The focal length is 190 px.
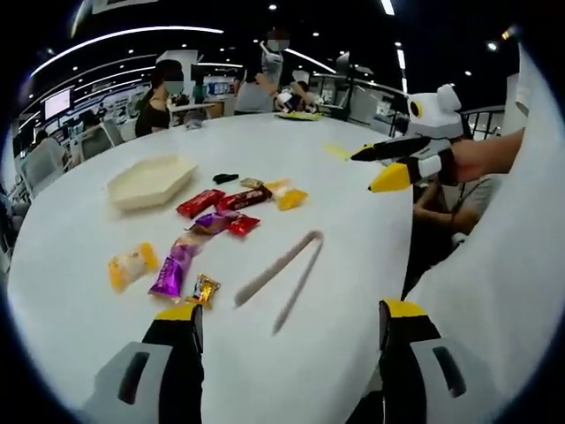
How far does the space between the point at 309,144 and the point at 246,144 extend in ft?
0.748

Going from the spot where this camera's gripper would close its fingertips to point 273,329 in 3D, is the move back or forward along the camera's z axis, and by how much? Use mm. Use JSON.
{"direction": "forward", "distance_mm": 24}

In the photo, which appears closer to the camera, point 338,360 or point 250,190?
point 338,360

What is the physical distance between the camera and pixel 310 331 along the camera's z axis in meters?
0.150

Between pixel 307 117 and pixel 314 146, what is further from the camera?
pixel 307 117

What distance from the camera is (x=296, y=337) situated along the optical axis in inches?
5.69

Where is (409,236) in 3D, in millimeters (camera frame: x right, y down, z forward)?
(217, 34, 282)

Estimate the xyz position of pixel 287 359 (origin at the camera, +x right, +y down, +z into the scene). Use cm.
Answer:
(0.0, 12.1, 12.7)

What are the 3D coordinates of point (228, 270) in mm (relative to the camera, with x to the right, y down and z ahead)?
(-66, 60, 196)

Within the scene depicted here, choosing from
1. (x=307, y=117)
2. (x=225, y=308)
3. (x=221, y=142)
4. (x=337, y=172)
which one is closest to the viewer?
(x=225, y=308)

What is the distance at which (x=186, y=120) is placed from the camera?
743mm

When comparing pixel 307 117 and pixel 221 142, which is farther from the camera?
pixel 307 117

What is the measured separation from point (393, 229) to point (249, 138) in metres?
0.569

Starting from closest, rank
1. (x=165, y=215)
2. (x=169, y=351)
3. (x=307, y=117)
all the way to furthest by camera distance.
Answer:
1. (x=169, y=351)
2. (x=165, y=215)
3. (x=307, y=117)

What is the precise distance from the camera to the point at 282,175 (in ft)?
1.328

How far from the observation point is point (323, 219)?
0.291 m

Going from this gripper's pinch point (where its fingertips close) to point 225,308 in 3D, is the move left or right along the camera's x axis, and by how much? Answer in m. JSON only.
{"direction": "left", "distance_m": 0.057}

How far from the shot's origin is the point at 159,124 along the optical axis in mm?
787

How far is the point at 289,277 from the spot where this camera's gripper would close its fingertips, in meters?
0.077

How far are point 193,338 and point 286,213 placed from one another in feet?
0.779

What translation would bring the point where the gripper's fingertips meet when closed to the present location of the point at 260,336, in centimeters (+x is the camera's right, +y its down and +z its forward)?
(-2.1, 5.6, 1.8)

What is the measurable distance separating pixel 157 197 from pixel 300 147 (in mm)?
482

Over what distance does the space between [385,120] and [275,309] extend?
5.484 metres

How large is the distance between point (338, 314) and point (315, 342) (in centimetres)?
3.9

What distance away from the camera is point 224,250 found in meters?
0.219

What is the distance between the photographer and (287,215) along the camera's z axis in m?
0.289

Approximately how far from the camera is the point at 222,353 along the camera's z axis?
0.122 metres
